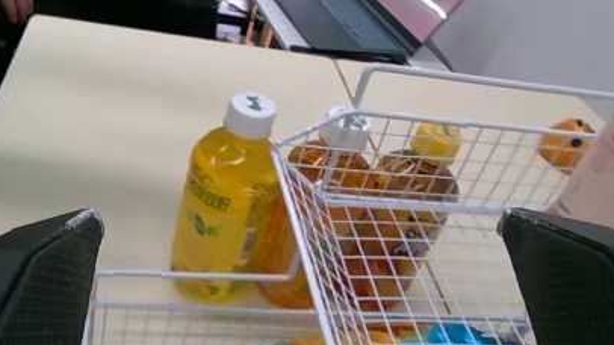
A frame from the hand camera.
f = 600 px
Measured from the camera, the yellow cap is 375 mm away.
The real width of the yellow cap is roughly 29 mm.
